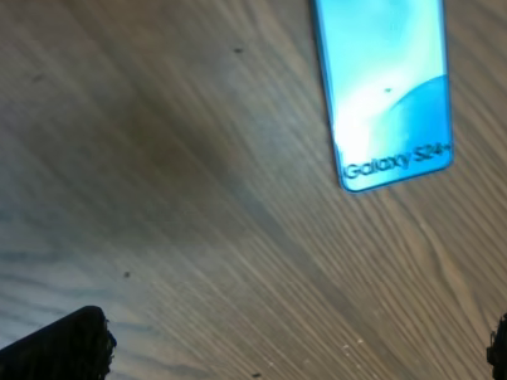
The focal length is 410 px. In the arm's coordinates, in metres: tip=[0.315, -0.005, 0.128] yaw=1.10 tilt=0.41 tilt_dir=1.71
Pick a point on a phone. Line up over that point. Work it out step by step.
Phone: pixel (379, 8)
Spot straight below the gripper: (222, 194)
Offset right in the picture ≈ 0.084 m
Offset up in the picture ≈ 0.099 m
Picture right, in the arm's axes = (cos(yaw), sin(yaw)) = (cos(1.10), sin(1.10)) = (0.454, 0.891)
Picture up, in the arm's axes = (-sin(yaw), cos(yaw)) = (-0.891, 0.454)
Move = offset right · picture right + offset up · picture up = 0.084 · (0.454, 0.891) + 0.099 · (-0.891, 0.454) = (-0.050, 0.120) m
Target = tip + move = (0.315, -0.005) + (-0.050, 0.120) = (0.265, 0.115) m
Distance to move = √((-0.050)² + 0.120²) = 0.130 m
Already lined up (within 0.02 m)? 0.130 ≥ 0.02, so no
